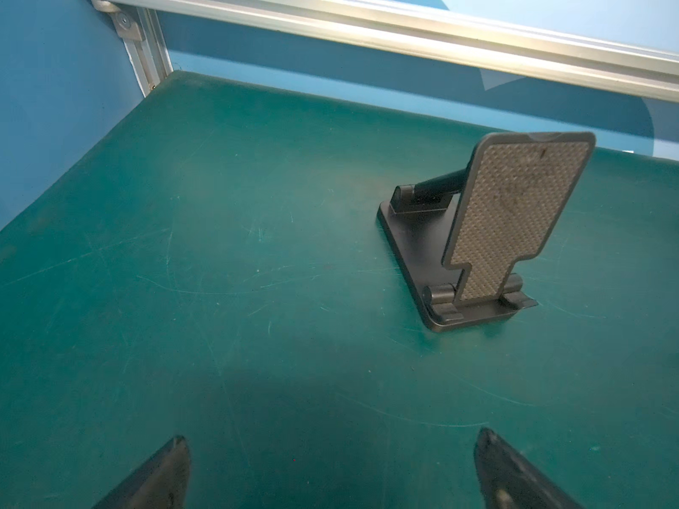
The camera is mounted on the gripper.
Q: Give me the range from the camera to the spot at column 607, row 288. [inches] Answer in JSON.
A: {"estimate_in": 9.1}
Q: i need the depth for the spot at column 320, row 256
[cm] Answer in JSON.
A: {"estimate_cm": 21.2}
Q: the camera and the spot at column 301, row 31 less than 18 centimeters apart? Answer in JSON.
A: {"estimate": false}
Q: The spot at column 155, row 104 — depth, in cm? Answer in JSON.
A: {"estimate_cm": 31.2}
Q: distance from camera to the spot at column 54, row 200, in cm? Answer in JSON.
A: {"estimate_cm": 21.5}
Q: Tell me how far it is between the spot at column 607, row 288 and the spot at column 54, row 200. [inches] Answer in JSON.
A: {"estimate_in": 17.1}
